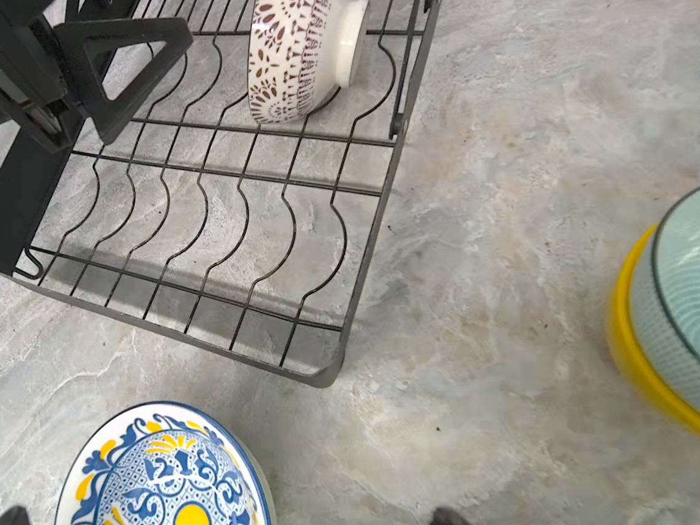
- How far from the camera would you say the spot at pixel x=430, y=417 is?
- It's about 0.27m away.
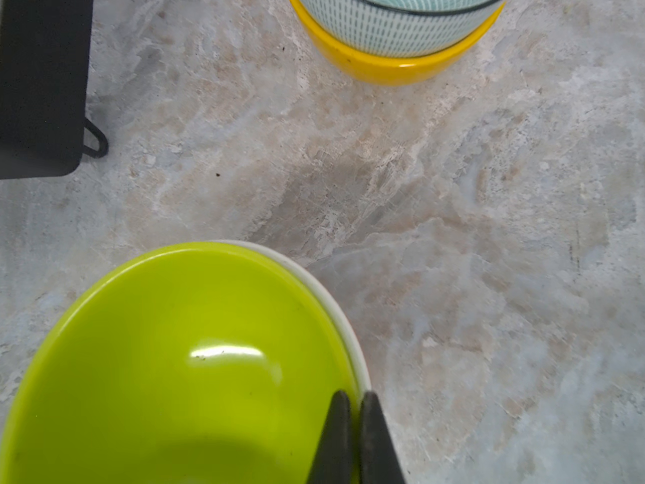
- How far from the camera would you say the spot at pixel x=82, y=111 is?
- It's about 0.20m away.
